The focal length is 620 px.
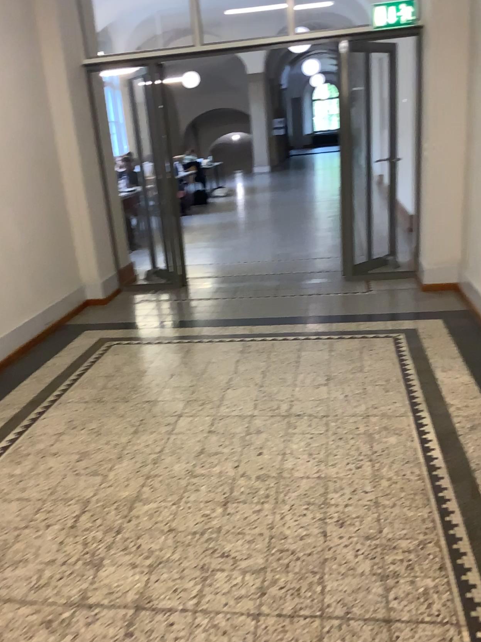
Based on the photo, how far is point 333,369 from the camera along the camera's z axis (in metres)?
3.81

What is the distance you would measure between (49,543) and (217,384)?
1575mm

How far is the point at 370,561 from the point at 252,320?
2889 millimetres

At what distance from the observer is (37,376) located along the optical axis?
412 centimetres

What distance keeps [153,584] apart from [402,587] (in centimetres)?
83

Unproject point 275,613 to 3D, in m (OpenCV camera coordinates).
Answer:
(0.11, 0.92, 1.93)

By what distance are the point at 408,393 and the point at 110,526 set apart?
180 cm

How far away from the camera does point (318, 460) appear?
2813 mm

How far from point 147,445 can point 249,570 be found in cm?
109

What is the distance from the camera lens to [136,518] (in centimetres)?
248

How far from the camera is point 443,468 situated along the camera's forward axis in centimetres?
265

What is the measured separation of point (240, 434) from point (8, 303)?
2.32 metres

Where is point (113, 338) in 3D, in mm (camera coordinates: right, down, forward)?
(-986, 134, 4750)

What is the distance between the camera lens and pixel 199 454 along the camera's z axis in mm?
2948

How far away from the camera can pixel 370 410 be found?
128 inches

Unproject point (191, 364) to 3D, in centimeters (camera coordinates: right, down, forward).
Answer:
(-33, 29, 410)

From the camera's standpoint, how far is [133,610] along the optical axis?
199 cm

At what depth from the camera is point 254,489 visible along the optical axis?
2625 mm
